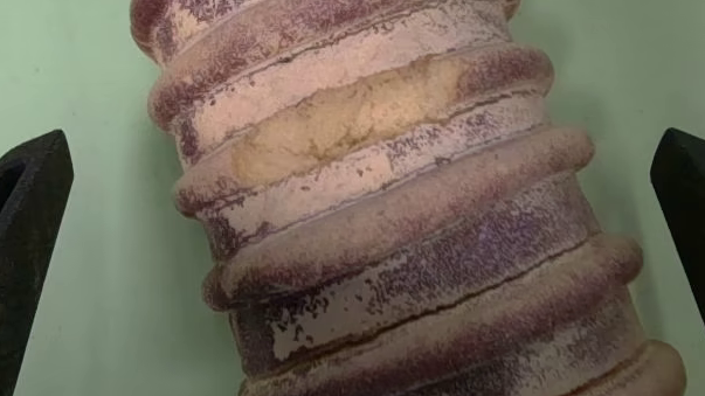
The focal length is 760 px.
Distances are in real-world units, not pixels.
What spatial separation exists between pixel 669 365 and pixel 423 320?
0.038 m

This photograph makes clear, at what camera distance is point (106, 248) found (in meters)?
0.149

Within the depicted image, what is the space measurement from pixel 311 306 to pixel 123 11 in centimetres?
8.0

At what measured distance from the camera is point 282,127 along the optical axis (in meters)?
0.112

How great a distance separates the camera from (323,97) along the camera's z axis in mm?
111

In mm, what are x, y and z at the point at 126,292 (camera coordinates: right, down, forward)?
(-45, 19, 148)

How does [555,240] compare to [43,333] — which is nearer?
[555,240]

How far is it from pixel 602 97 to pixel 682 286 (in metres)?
0.039

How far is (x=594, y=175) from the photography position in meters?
0.152

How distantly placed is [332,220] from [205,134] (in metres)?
0.026

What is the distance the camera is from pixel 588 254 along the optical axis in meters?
0.113

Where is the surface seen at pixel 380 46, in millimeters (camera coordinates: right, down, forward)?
(4, -22, 112)

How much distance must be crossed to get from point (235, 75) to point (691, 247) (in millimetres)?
70

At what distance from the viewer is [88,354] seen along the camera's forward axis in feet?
0.481

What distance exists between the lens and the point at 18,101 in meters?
0.151

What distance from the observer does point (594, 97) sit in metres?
0.153

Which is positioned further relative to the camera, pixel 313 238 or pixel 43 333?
pixel 43 333

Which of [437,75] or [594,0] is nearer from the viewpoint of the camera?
[437,75]

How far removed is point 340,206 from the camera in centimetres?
11.0

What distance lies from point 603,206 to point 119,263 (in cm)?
9.6

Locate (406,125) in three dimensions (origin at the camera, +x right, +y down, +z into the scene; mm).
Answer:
(8, -11, 111)
